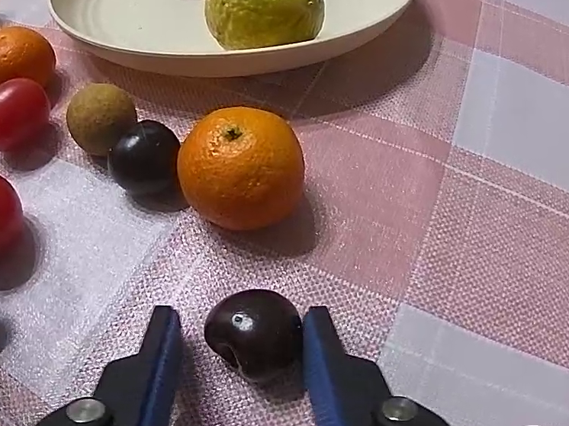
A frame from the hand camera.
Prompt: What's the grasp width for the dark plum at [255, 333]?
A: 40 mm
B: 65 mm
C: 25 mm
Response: C

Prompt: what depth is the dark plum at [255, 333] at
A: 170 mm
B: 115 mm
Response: B

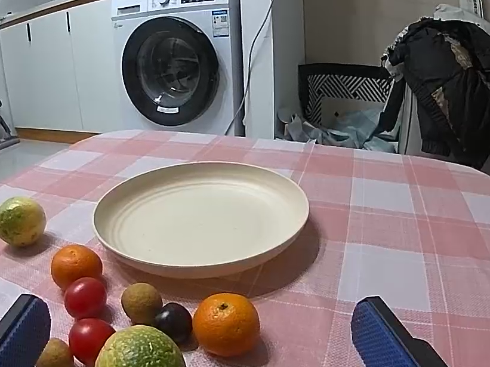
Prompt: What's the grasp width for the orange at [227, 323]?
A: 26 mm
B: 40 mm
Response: B

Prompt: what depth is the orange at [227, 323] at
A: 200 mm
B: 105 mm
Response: A

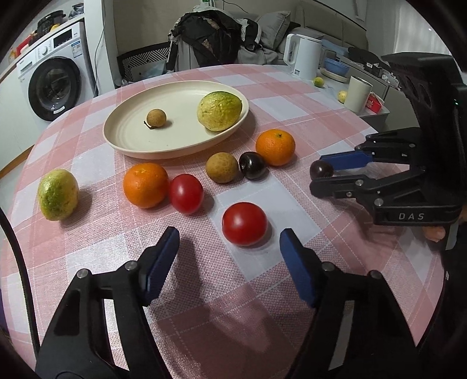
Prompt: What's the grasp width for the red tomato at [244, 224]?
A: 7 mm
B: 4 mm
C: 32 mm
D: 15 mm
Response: C

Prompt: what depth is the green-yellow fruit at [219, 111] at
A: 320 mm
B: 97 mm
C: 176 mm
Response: C

